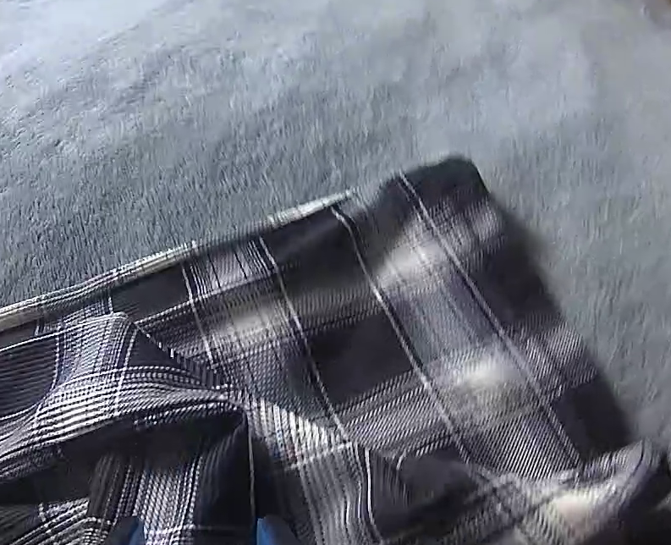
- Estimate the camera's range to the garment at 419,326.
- about 19.8 cm
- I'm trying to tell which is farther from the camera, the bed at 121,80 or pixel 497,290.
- the bed at 121,80
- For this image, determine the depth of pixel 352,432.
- about 17.4 cm
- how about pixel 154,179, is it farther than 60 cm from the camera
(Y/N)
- N
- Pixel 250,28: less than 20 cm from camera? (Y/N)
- N
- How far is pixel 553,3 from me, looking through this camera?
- about 35.8 cm
